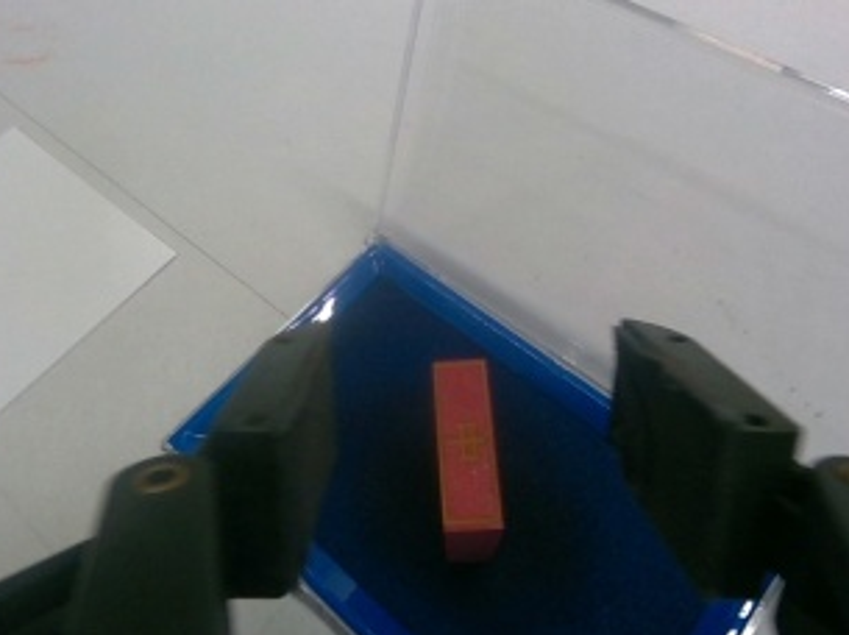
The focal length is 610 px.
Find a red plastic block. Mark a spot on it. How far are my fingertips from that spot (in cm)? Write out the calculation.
Where the fingertips would meet: at (467, 368), depth ≈ 11.2 cm
Red plastic block: at (466, 455), depth ≈ 11.1 cm
Forward = object depth - fingertip depth = 11.1 - 11.2 = -0.1 cm
Right of the fingertips ≈ 0.0 cm
Down from the fingertips ≈ 1.6 cm
Total distance = sqrt(forward^2 + right^2 + down^2) = sqrt((-0.1)^2 + 0.0^2 + 1.6^2) = 1.6 cm
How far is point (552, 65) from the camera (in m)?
0.238
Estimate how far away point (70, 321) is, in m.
0.197
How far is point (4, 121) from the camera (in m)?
0.245
